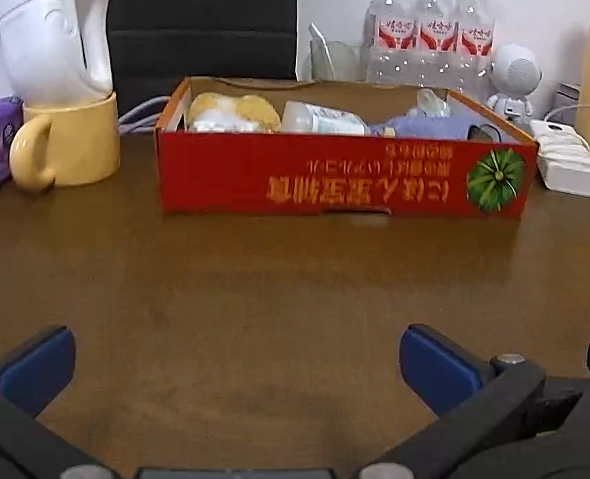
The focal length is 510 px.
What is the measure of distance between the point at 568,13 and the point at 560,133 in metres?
0.284

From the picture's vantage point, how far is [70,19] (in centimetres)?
38.8

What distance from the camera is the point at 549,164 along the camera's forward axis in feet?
1.658

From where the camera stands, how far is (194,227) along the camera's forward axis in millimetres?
391

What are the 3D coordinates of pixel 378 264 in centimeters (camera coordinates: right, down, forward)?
(5.9, 1.8, 36.1)

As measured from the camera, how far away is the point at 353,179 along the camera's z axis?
40.8 cm

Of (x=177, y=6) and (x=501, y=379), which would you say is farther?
(x=177, y=6)

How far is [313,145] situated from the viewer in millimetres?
389

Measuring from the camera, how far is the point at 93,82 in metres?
0.426

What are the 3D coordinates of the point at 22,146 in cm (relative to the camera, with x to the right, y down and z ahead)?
(-22.8, -7.7, 38.2)

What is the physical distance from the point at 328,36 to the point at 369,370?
0.572 metres

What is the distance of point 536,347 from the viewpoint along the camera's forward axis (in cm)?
28.2

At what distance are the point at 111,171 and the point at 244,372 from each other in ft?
0.978

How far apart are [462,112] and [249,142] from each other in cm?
30.6

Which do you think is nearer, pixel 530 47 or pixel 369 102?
pixel 369 102

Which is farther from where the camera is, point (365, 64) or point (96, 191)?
point (365, 64)

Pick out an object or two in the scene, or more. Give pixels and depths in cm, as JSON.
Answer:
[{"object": "counter", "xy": [242, 279], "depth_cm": 33.2}, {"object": "red box", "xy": [345, 173], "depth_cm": 40.4}]

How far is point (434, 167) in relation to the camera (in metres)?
0.408
